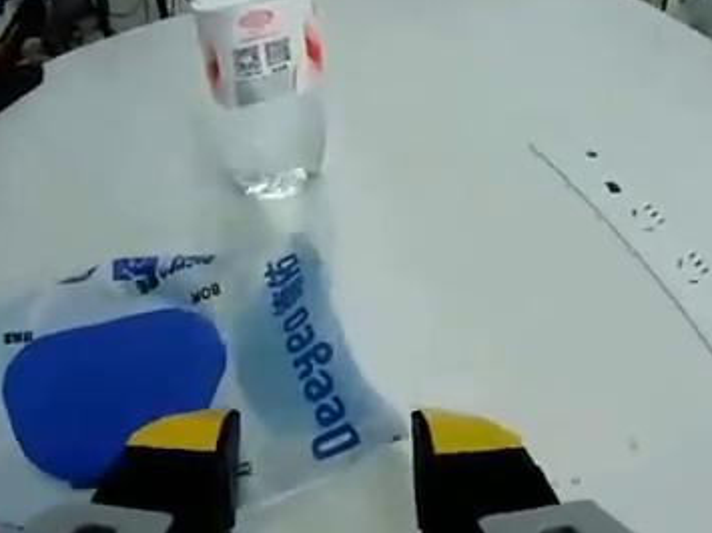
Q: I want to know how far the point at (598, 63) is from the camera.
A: The depth is 36.0 centimetres.
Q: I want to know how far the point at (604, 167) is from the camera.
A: The depth is 24.9 centimetres.
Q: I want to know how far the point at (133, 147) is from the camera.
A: The depth is 27.6 centimetres.
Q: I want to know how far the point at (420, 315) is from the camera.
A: The depth is 18.6 centimetres.
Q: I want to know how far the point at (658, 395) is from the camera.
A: The depth is 15.1 centimetres.
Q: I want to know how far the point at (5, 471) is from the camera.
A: The depth is 12.0 centimetres.
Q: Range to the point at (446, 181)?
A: Looks like 24.0 centimetres.
